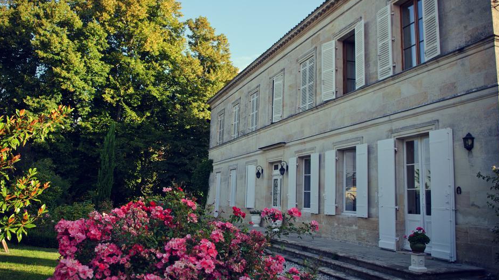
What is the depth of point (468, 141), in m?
6.895
